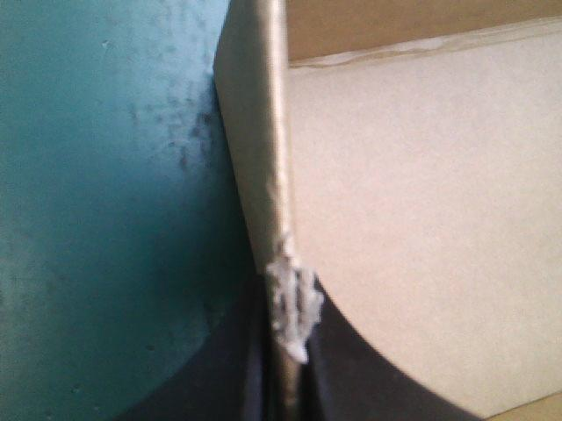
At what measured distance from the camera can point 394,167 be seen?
199mm

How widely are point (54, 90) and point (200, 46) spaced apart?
0.060m

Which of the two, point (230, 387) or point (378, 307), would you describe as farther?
point (378, 307)

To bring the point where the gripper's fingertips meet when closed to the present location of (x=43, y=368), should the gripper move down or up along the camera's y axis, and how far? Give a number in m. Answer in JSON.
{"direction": "down", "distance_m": 0.040}

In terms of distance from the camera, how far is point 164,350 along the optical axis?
0.183 meters

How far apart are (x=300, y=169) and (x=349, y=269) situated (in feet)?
0.171

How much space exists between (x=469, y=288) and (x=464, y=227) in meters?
0.030

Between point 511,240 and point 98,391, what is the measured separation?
0.201 metres

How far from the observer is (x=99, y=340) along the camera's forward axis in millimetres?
177

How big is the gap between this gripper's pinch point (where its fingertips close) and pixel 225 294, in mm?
74

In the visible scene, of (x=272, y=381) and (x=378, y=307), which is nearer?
(x=272, y=381)

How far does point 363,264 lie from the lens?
0.200 m

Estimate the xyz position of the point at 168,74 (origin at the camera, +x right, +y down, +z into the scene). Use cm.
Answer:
(-4.5, -4.8, 18.0)

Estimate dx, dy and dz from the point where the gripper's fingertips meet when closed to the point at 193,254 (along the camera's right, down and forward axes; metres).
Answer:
(-0.037, -0.003, 0.065)

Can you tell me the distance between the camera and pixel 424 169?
0.668 ft

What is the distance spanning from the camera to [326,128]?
7.40 inches

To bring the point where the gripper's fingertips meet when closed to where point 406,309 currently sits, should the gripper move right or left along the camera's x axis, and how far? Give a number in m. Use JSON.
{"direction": "right", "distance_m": 0.059}

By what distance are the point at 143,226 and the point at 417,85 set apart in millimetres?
135

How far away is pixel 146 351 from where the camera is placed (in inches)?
7.13

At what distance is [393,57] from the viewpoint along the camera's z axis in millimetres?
192

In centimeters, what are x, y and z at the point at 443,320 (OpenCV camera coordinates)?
(8.1, 6.4, 21.2)

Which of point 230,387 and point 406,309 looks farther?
point 406,309

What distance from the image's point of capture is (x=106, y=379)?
0.583ft

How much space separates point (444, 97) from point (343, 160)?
0.057 m

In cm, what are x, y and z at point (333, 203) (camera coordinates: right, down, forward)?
(2.5, 0.6, 19.3)
